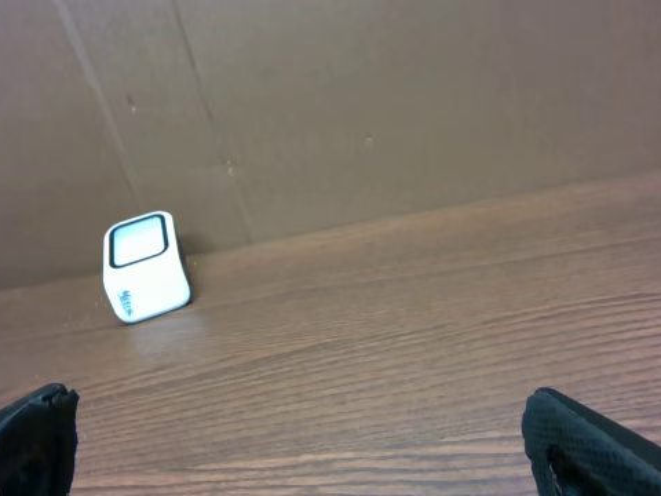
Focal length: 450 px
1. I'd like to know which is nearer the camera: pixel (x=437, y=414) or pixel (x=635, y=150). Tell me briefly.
Measured from the camera, the closer of pixel (x=437, y=414) and pixel (x=635, y=150) is pixel (x=437, y=414).
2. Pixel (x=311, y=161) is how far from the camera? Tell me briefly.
The camera is separated from pixel (x=311, y=161) by 23.6 inches.
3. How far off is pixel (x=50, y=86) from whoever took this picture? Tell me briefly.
The depth of pixel (x=50, y=86) is 22.2 inches.
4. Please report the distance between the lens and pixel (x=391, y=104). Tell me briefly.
Along the camera's viewing axis, pixel (x=391, y=104) is 22.1 inches out.
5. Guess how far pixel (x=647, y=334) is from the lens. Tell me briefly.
Pixel (x=647, y=334) has a depth from the camera of 13.4 inches.
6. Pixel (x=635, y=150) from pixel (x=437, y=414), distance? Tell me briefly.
A straight line from pixel (x=635, y=150) to pixel (x=437, y=414) would be 18.6 inches long.
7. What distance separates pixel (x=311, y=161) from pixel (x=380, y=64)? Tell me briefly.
A straight line from pixel (x=311, y=161) to pixel (x=380, y=64) would be 5.9 inches long.
